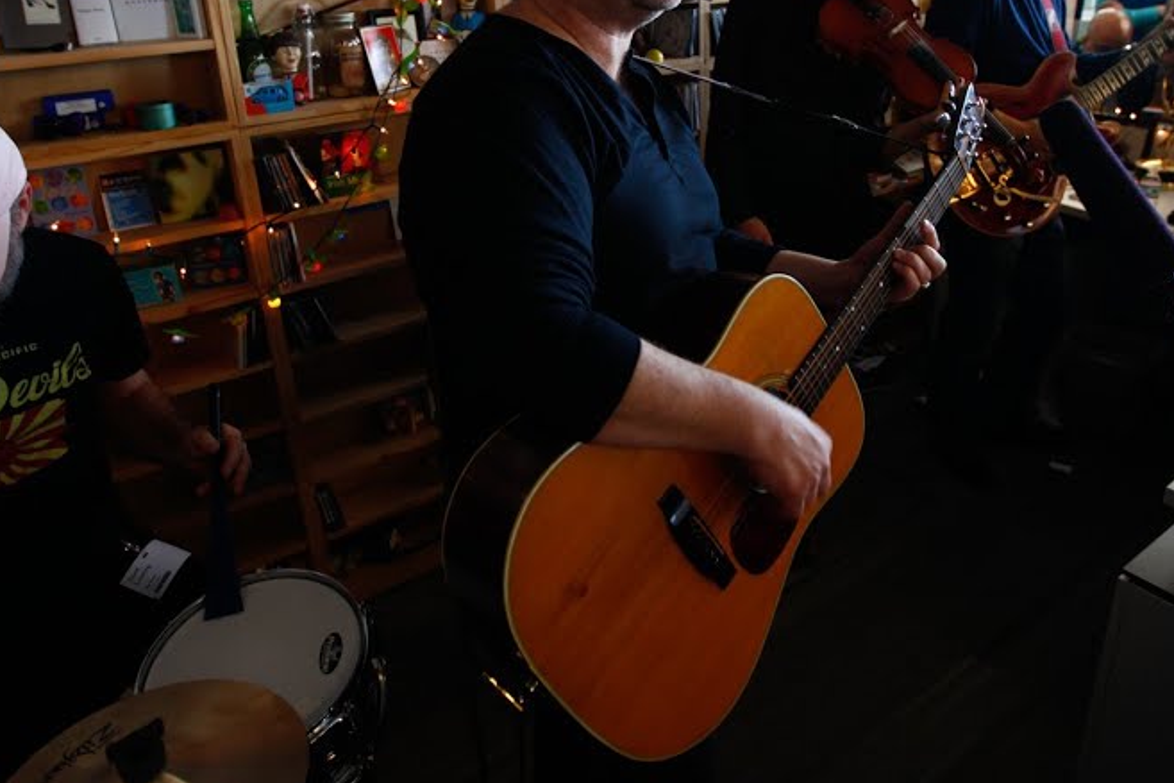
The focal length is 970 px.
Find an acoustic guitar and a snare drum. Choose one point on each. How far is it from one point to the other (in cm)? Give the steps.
Acoustic guitar: pixel (669, 522), depth ≈ 125.5 cm
Snare drum: pixel (292, 664), depth ≈ 141.4 cm
Offset in the image plane ≈ 59.7 cm
Depth offset = 141.4 - 125.5 = 15.9 cm
Straight-line distance = √(offset in the image plane² + depth offset²) = √(59.7² + 15.9²) = 61.8 cm
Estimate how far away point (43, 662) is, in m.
1.544
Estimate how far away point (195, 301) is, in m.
2.263
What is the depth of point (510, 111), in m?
1.127
